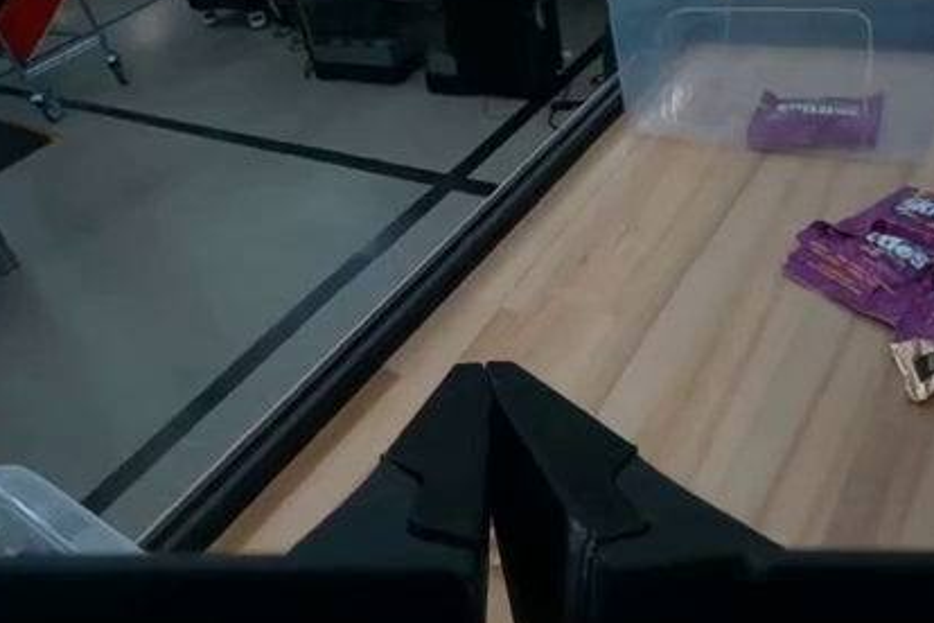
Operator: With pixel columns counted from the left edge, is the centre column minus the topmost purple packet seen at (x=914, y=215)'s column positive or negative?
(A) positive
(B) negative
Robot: (B)
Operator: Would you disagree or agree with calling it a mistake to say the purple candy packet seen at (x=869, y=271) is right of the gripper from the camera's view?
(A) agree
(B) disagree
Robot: (B)
